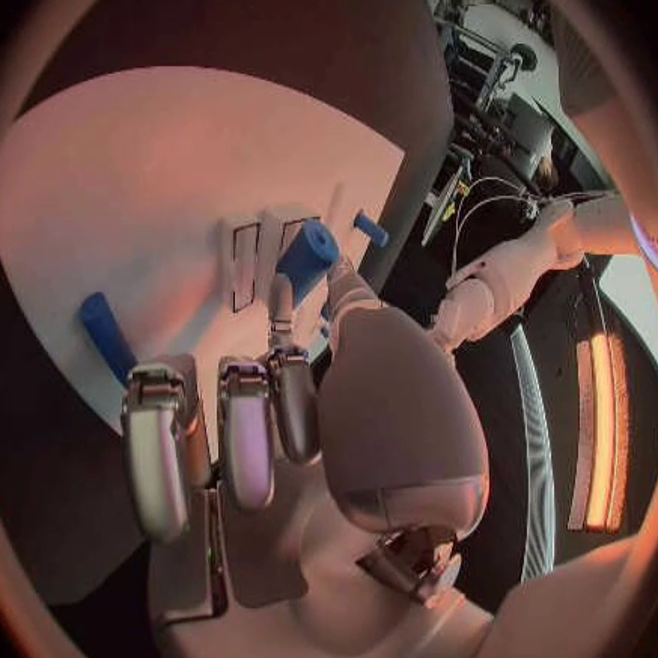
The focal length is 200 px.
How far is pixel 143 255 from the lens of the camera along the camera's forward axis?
0.237 ft

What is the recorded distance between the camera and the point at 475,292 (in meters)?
0.298

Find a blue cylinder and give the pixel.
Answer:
[306, 258]

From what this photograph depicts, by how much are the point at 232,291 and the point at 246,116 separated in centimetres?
8.7

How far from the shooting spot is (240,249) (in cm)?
11.3

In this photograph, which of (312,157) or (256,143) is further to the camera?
(312,157)

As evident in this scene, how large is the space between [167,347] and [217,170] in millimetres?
97

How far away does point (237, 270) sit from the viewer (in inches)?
4.72

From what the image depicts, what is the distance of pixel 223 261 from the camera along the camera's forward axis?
0.389ft

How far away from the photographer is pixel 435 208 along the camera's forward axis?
4.674ft

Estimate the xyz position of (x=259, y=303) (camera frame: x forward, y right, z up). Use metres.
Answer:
(0.180, -0.064, 0.019)

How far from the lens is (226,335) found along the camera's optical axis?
163mm

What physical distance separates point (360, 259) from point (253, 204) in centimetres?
25.9

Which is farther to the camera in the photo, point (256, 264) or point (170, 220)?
point (256, 264)

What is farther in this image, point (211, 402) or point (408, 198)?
point (408, 198)

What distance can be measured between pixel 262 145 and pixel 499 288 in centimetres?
39.5

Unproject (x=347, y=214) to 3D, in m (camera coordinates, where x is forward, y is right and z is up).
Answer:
(0.218, 0.021, 0.105)

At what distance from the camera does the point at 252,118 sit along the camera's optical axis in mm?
81
